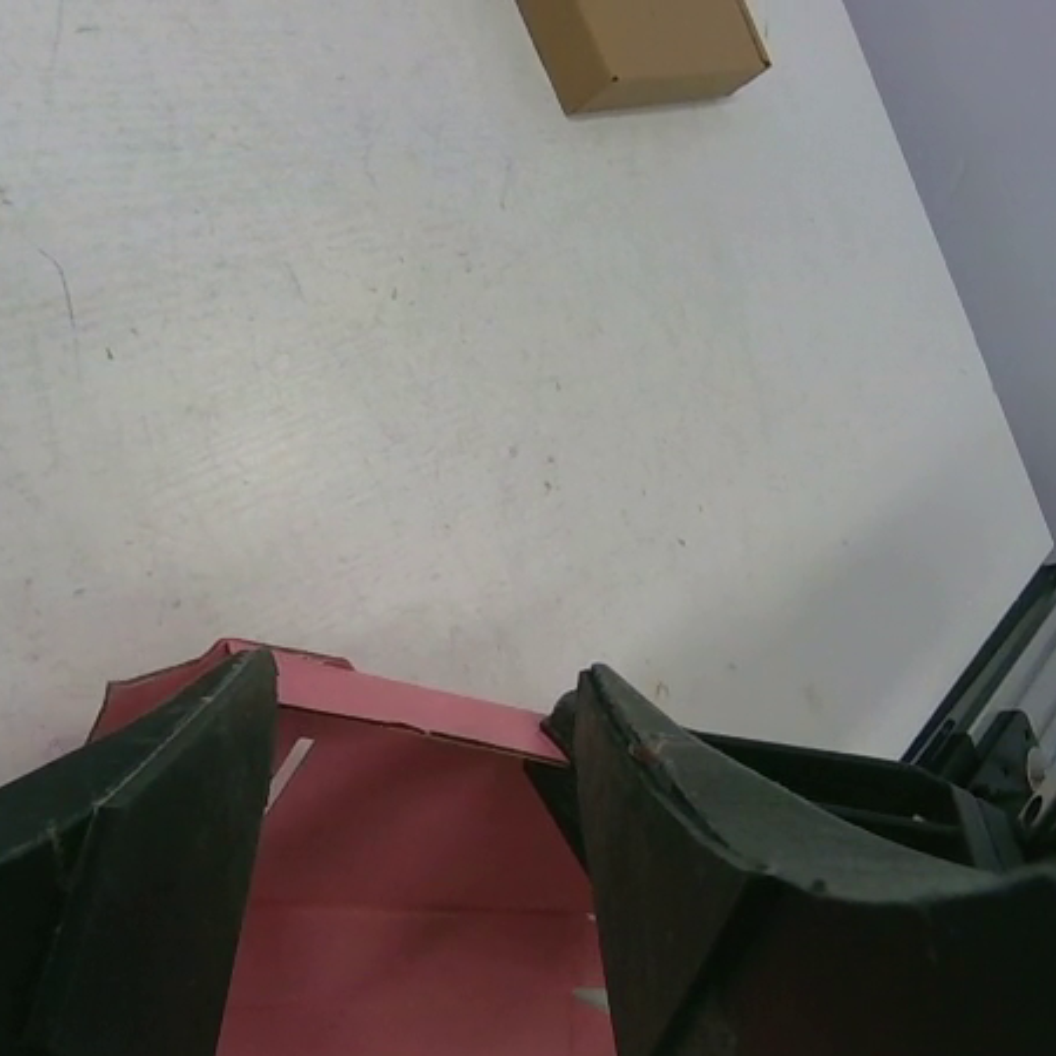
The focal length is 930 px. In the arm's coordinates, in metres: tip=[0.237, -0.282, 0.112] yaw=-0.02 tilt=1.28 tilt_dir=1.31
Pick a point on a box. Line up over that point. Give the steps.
Box: pixel (611, 52)
Going straight down, the gripper lands at: (297, 710)
Gap right in the picture ≈ 0.128 m
Gap up in the picture ≈ 0.269 m
Picture right, in the arm's axes = (cos(yaw), sin(yaw)) = (cos(-0.02), sin(-0.02)) = (1.000, -0.020)
Picture up, in the arm's axes = (-sin(yaw), cos(yaw)) = (0.020, 1.000)
Move = gap right × picture right + gap up × picture up = 0.128 × (1.000, -0.020) + 0.269 × (0.020, 1.000) = (0.133, 0.266) m
New position = tip + move = (0.237, -0.282) + (0.133, 0.266) = (0.370, -0.016) m
Length of the move = √(0.133² + 0.266²) = 0.297 m
Lined up to begin with (within 0.02 m)? 0.297 ≥ 0.02, so no
